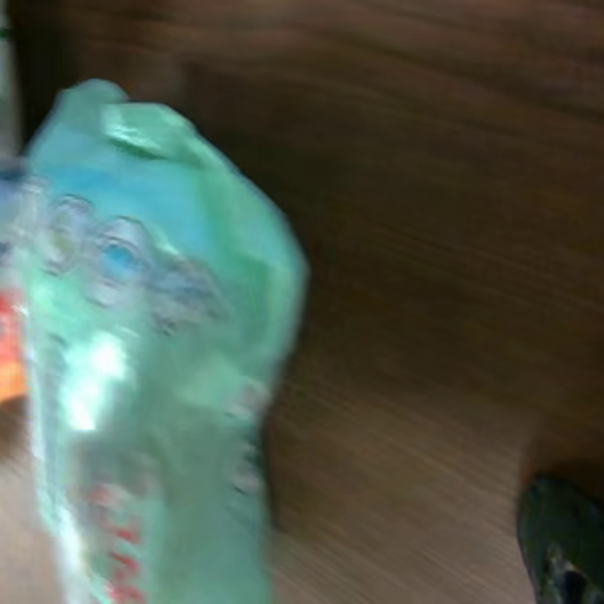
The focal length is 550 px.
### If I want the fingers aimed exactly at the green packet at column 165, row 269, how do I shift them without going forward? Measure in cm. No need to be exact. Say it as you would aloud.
Left: one centimetre, up: four centimetres

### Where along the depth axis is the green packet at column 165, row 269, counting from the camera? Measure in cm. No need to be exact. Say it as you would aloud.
Eight centimetres

